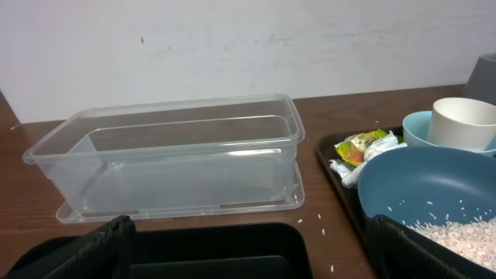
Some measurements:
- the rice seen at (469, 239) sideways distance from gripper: 22.4 centimetres to the right.
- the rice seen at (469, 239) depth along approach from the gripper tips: 11.3 centimetres.
